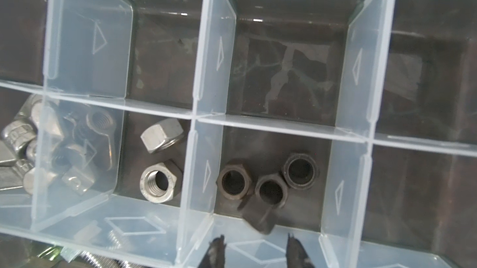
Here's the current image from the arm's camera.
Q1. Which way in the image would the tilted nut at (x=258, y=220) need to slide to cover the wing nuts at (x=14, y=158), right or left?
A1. Left

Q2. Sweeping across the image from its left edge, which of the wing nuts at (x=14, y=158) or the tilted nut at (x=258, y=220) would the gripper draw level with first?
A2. The wing nuts

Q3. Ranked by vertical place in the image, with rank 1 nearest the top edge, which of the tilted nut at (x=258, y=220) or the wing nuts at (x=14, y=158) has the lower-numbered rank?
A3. The wing nuts

